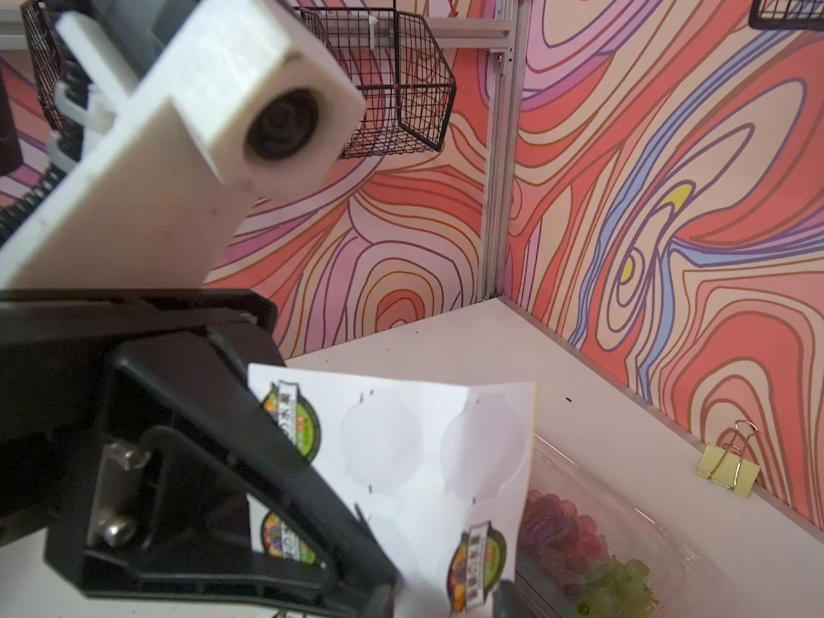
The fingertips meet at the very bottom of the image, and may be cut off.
[INFO] fingertips → the sticker sheet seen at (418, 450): 33 mm
